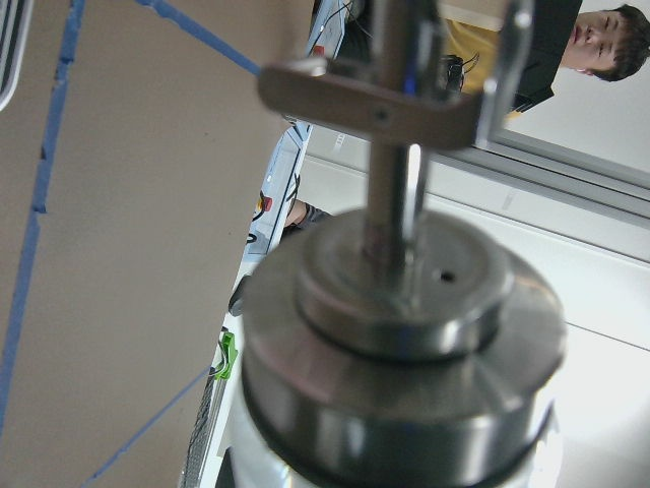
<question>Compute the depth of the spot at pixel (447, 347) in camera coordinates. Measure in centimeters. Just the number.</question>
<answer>12.1</answer>
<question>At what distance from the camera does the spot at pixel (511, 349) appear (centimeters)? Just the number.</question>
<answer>12.8</answer>
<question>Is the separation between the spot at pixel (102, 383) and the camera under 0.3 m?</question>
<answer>no</answer>
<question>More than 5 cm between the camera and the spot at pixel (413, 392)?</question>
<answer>yes</answer>
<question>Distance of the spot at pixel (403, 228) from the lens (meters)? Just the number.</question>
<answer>0.134</answer>
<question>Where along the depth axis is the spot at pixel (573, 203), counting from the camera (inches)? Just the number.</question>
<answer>22.3</answer>
